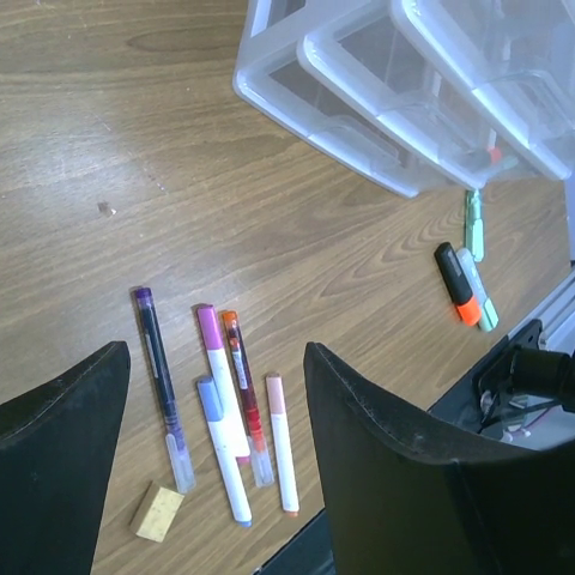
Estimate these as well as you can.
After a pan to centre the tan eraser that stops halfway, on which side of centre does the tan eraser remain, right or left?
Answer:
left
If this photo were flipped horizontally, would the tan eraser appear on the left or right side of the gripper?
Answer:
right
